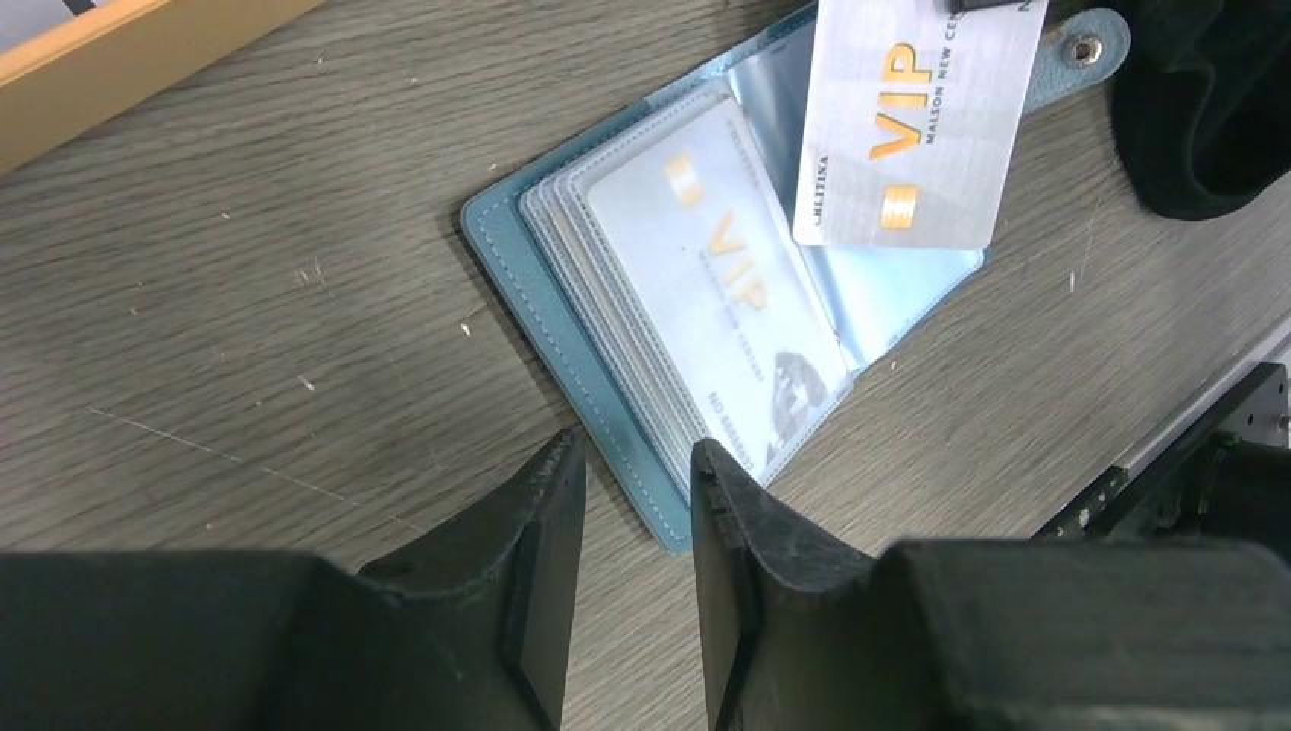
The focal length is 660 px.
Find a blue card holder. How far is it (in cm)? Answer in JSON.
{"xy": [885, 285], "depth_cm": 20.0}
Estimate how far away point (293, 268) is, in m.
0.13
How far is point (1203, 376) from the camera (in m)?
0.35
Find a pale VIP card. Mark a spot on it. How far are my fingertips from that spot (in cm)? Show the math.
Where the fingertips would meet: at (634, 448), depth ≈ 14.9 cm
Pale VIP card: at (921, 69), depth ≈ 15.9 cm
Ahead = object depth - fingertip depth = 15.9 - 14.9 = 1.0 cm
Right of the fingertips ≈ 7.0 cm
Down from the fingertips ≈ -9.1 cm
Straight-line distance = sqrt(ahead^2 + right^2 + down^2) = sqrt(1.0^2 + 7.0^2 + (-9.1)^2) = 11.5 cm
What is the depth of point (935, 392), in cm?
23.6
